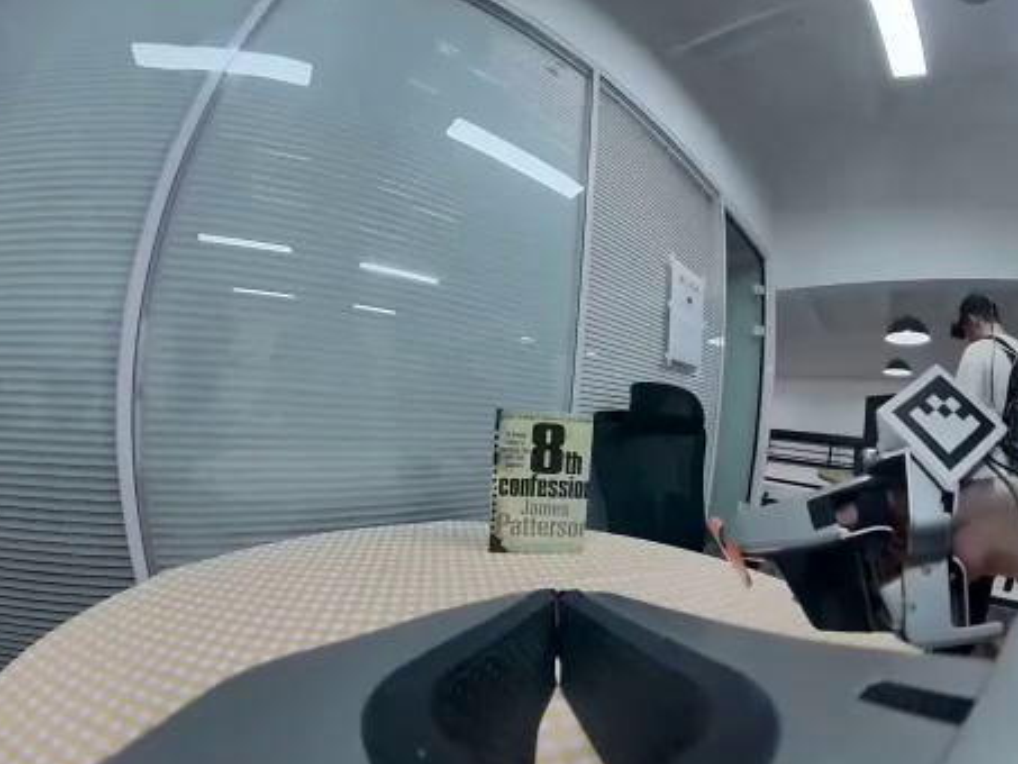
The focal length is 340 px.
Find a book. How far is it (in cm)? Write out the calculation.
Pixel: (542, 450)
Endpoints: (492, 480), (586, 485)
Apparent span = sqrt((586 - 492)^2 + (485 - 480)^2) = 94 px
Actual span ≈ 16.3 cm
Depth = focal length * actual span / apparent span = 340 * 16.3 / 94 = 59.0 cm
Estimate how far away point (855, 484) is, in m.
0.162
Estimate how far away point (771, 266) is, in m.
2.253
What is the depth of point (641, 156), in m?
1.193
